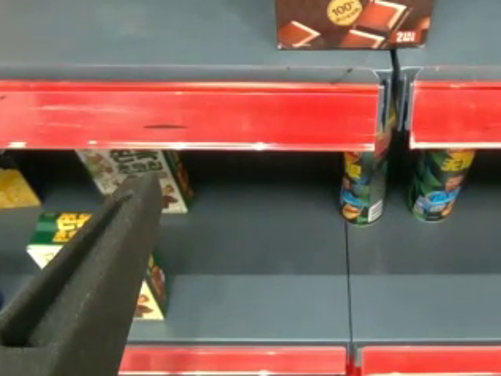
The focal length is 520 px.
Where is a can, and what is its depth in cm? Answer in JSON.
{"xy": [441, 168], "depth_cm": 62.0}
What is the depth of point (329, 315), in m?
0.613
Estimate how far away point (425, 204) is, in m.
0.676
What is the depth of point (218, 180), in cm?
73.5
